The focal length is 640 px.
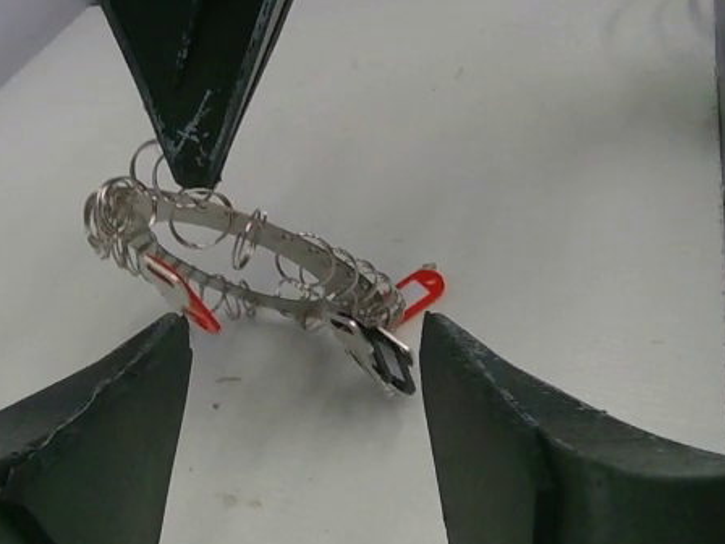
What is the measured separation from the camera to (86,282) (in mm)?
423

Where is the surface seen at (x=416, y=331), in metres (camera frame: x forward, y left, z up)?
(0.336, -0.028, -0.031)

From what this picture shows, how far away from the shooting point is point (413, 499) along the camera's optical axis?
0.278 metres

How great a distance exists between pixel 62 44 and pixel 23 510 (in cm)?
79.8

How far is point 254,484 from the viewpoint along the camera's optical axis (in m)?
0.298

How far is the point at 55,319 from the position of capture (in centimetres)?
40.5

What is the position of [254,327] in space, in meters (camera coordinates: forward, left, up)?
(0.362, 0.062, -0.032)

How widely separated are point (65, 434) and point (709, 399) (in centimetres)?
27.6

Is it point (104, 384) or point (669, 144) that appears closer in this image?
point (104, 384)

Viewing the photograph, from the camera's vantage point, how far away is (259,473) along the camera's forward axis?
11.86 inches

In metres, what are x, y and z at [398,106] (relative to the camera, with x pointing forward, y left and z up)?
(0.475, -0.027, 0.124)

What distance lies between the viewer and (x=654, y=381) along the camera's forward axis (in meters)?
0.291

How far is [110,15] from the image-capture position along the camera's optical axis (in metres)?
0.197

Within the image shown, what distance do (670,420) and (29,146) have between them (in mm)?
562

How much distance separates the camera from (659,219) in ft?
1.148

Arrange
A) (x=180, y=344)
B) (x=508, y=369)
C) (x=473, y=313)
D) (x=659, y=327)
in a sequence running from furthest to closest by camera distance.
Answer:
(x=473, y=313)
(x=659, y=327)
(x=180, y=344)
(x=508, y=369)

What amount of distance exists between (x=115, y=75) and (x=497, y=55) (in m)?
0.389

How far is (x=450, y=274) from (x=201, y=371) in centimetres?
14.9

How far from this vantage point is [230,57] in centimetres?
20.4

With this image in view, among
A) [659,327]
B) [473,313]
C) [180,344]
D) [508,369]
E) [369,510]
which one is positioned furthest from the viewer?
[473,313]

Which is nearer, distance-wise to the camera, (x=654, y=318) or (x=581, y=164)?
(x=654, y=318)

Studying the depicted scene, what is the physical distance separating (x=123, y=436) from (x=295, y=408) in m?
0.230
